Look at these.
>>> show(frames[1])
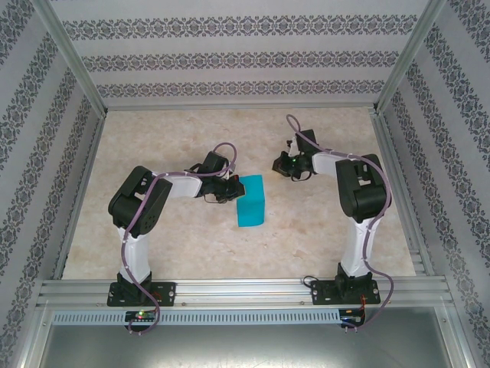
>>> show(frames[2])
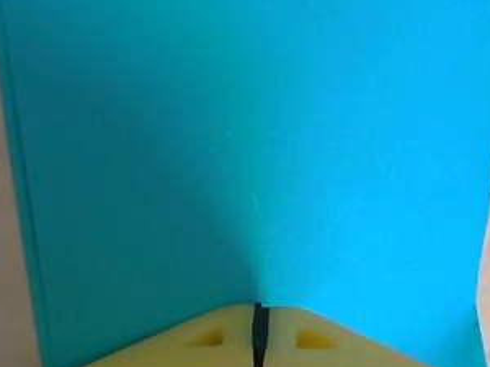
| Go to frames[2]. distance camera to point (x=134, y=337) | 0.078 m |
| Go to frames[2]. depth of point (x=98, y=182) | 0.064 m |
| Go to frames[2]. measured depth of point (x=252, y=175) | 0.077 m |
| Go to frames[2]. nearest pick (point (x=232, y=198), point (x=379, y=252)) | point (x=232, y=198) |
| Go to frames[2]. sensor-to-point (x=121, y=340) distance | 0.077 m |
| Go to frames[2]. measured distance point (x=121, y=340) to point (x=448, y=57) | 0.061 m |
